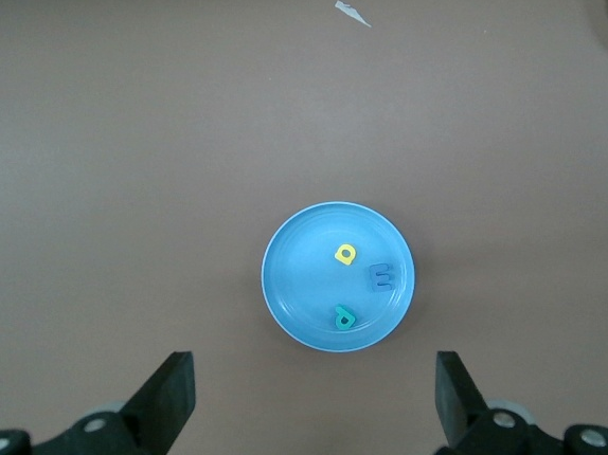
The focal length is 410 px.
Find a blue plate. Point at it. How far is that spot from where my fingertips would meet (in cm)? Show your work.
Where the fingertips would meet: pixel (316, 360), depth: about 16.4 cm
Blue plate: pixel (337, 269), depth: about 54.8 cm
Ahead = object depth - fingertip depth = 54.8 - 16.4 = 38.4 cm
Right of the fingertips: about 0.4 cm
Down from the fingertips: about 2.3 cm
Straight-line distance = sqrt(ahead^2 + right^2 + down^2) = sqrt(38.4^2 + 0.4^2 + 2.3^2) = 38.5 cm
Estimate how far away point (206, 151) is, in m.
0.548
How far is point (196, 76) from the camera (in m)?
0.541
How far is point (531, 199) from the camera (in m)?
0.541
